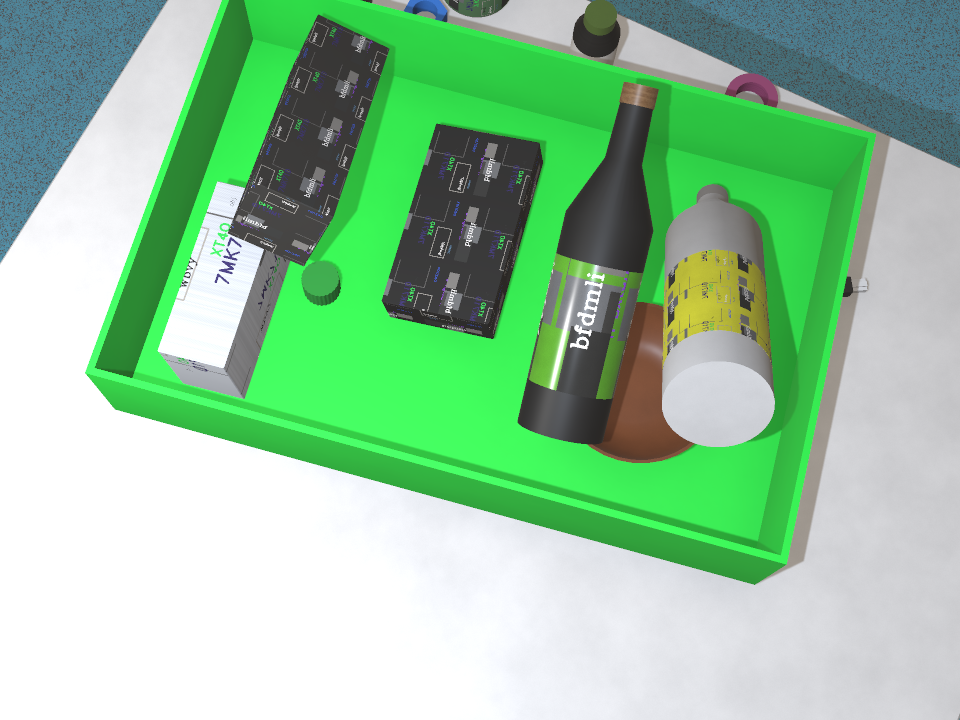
**Question:** How long do you think the bottle located at [593, 287] is? Answer in a sentence.
**Answer:** Taking its longest dimension, the bottle located at [593, 287] measures about 0.3 m.

**Question:** Before I pick it up, is the bottle located at [593, 287] wider than 0.1 m?
**Answer:** No.

**Question:** Is the box located at [310, 142] more than 0.05 m in width?
**Answer:** Yes.

**Question:** Length of the straight line joining the bottle located at [593, 287] and the box located at [310, 142]? Answer in a sentence.
**Answer:** The actual distance between the bottle located at [593, 287] and the box located at [310, 142] is close to 0.3 m.

